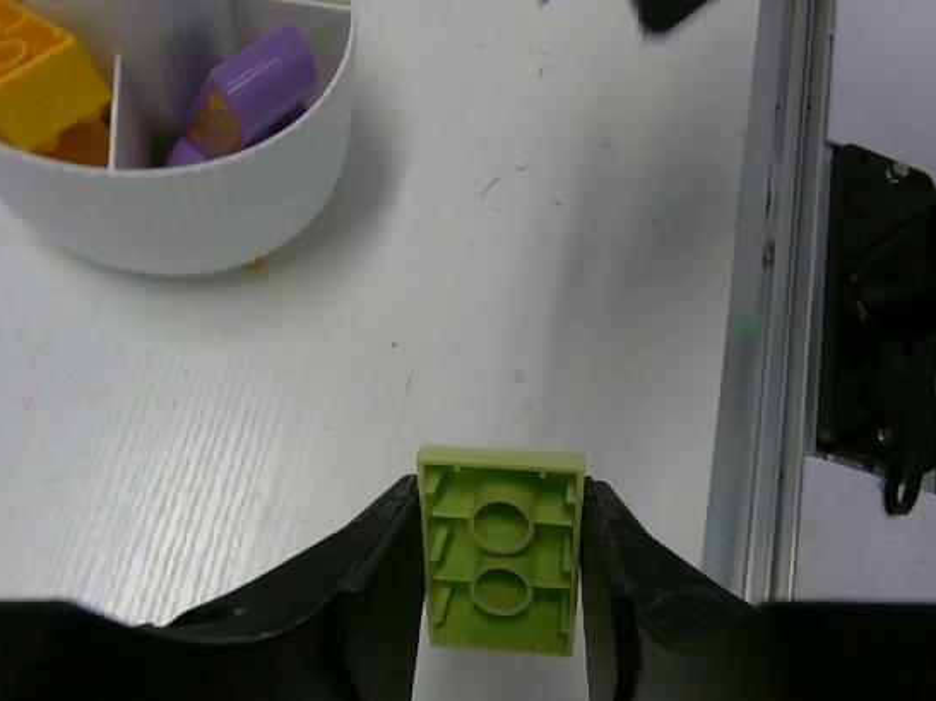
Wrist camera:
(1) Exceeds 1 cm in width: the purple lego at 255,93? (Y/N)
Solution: Y
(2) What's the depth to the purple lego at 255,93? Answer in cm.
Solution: 20.4 cm
